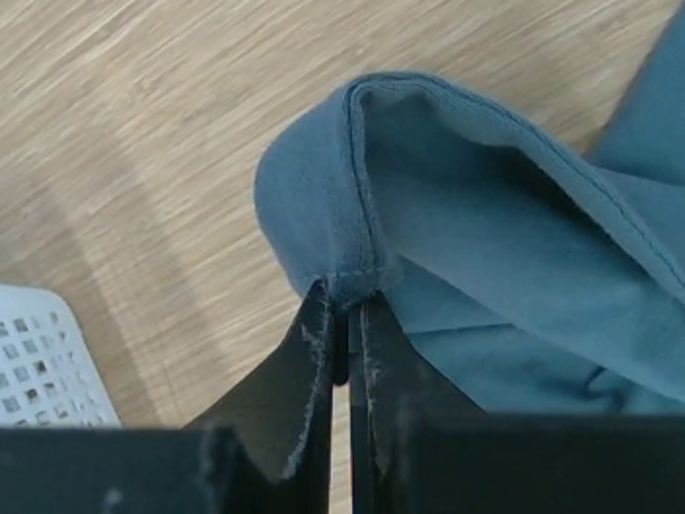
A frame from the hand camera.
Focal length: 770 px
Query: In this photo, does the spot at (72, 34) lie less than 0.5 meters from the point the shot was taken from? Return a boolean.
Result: true
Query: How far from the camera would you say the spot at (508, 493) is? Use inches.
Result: 1.3 inches
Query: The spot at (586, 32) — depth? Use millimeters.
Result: 276 millimeters
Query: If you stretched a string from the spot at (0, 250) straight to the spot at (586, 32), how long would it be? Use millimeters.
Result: 311 millimeters
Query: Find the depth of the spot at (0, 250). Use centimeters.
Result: 40.7 centimeters
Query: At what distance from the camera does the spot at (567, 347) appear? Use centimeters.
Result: 24.4 centimeters
